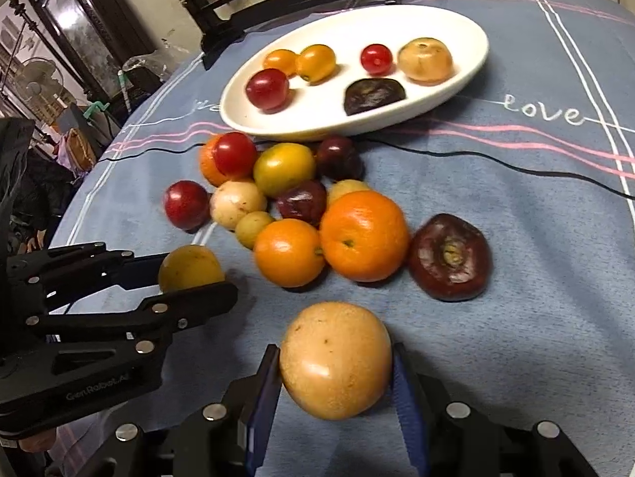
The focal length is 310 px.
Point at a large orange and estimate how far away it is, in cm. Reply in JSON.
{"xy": [362, 229], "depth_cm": 13.6}
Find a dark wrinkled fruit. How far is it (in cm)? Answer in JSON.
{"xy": [365, 94], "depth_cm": 18.9}
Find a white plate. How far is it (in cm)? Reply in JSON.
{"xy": [315, 115], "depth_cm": 23.5}
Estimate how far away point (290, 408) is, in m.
0.143
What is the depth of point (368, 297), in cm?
15.8
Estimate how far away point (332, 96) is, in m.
0.241
